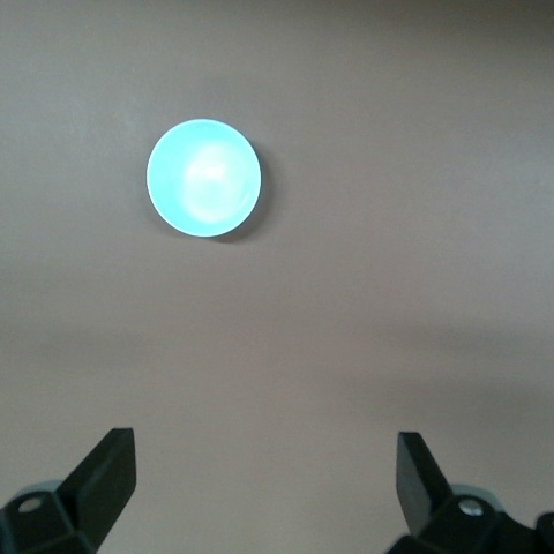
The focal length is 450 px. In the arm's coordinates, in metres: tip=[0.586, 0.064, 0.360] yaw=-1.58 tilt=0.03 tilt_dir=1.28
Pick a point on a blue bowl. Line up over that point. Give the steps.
Blue bowl: at (206, 176)
Where the gripper would land: (297, 297)
Offset right in the picture ~ -0.101 m
Offset up in the picture ~ 0.139 m
Picture right, in the arm's axes = (cos(yaw), sin(yaw)) = (cos(-1.58), sin(-1.58)) = (-0.009, -1.000)
Picture up, in the arm's axes = (-sin(yaw), cos(yaw)) = (1.000, -0.009)
Move = offset right * picture right + offset up * picture up = -0.101 * (-0.009, -1.000) + 0.139 * (1.000, -0.009) = (0.140, 0.100) m
New position = tip + move = (0.586, 0.064) + (0.140, 0.100) = (0.726, 0.164) m
Distance to move = sqrt(0.140**2 + 0.100**2) = 0.172 m
Lined up before moving (within 0.02 m)? 0.172 >= 0.02, so no
